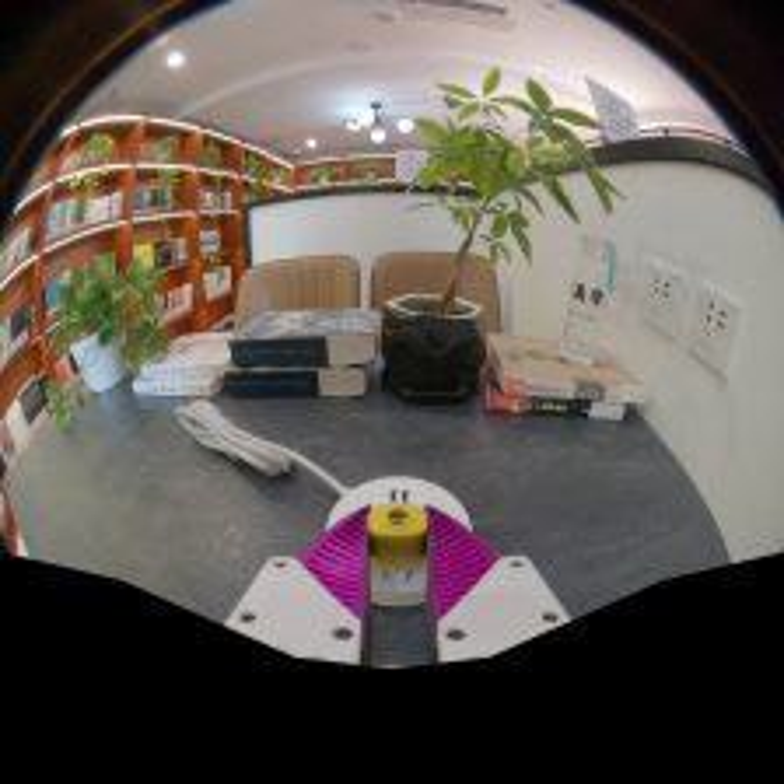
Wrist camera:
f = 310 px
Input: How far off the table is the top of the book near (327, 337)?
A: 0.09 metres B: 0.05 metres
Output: A
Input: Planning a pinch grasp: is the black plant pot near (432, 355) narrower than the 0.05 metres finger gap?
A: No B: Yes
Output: A
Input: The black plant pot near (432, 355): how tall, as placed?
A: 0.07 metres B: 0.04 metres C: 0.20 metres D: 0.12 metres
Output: D
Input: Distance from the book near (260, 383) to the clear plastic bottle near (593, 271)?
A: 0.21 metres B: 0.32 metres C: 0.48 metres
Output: C
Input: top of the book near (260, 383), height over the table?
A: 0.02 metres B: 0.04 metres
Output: B
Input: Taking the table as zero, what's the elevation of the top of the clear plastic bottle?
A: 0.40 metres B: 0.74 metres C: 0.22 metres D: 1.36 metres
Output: C
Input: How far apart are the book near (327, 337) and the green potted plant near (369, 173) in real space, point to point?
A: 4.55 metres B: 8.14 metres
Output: A
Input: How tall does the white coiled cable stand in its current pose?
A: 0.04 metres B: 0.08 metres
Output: A
